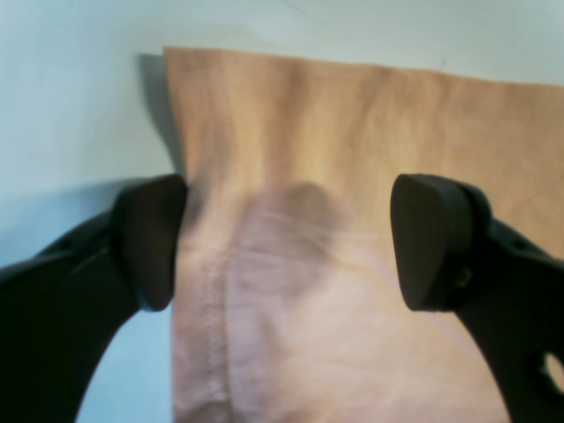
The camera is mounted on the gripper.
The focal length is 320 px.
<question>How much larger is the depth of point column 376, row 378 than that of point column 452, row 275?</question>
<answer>Approximately 2.4 in.</answer>
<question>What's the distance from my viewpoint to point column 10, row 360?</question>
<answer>About 2.1 in from the camera.</answer>
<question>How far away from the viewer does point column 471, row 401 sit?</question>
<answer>Depth: 5.6 in.</answer>
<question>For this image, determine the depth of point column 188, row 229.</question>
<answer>Its depth is about 4.8 in.</answer>
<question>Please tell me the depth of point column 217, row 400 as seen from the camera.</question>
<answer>Its depth is about 4.7 in.</answer>
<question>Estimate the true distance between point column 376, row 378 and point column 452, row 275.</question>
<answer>I get 3.3 in.</answer>
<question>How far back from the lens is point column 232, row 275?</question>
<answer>About 4.9 in.</answer>
